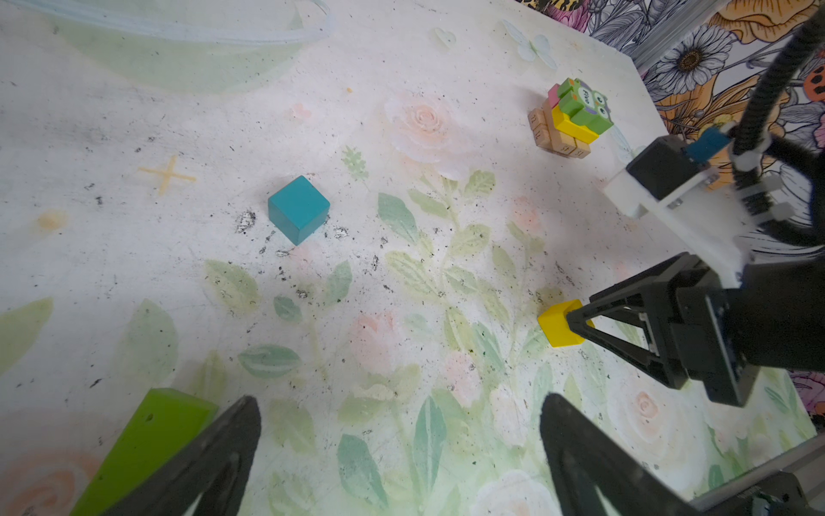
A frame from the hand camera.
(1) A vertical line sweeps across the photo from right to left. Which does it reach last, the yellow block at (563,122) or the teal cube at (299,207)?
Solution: the teal cube
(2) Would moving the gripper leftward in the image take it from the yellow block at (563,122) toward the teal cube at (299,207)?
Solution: yes
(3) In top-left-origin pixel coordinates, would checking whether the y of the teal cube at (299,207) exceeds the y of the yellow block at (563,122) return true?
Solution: yes
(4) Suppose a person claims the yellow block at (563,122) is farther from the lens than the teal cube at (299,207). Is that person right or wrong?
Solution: right
